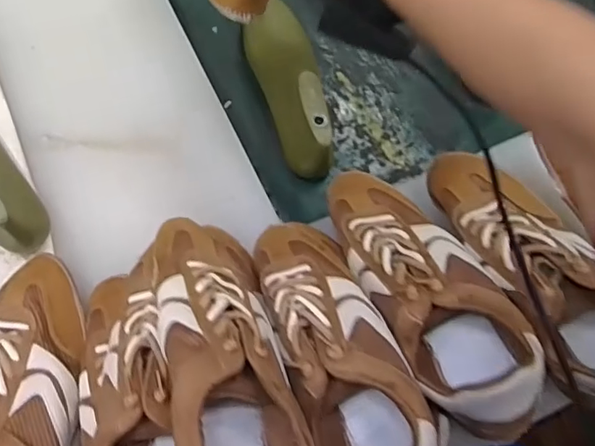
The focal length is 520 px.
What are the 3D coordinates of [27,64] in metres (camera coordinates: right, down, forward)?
(-0.316, -0.185, 0.555)

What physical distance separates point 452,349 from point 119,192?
1.183ft

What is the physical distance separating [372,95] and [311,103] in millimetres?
148

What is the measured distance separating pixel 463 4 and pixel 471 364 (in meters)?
0.347

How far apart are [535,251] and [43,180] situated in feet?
1.513

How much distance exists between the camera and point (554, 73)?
0.285 m

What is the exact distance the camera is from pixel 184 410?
320 millimetres

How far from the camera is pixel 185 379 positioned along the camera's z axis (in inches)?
12.92

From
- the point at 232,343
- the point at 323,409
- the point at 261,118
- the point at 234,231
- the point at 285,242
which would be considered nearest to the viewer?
the point at 232,343

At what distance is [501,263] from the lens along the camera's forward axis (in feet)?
1.529

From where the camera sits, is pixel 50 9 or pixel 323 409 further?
pixel 50 9

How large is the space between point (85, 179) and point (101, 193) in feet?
0.077

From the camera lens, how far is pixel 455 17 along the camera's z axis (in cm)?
31.2

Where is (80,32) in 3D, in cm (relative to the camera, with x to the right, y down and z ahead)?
(-26.3, -23.1, 58.3)

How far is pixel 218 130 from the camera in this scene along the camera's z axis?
1.878ft

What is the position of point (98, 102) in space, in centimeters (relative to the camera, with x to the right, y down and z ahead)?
(-22.8, -13.8, 56.1)

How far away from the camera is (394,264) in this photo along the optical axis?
1.507 ft

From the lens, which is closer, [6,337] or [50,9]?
[6,337]

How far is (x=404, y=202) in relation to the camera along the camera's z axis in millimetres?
520

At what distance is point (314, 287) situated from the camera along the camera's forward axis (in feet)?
1.450

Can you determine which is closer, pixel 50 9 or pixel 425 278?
pixel 425 278

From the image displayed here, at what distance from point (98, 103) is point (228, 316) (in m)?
0.324

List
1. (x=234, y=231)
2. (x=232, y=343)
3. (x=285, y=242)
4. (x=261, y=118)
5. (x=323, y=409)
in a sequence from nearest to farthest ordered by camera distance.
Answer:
(x=232, y=343) → (x=323, y=409) → (x=285, y=242) → (x=234, y=231) → (x=261, y=118)
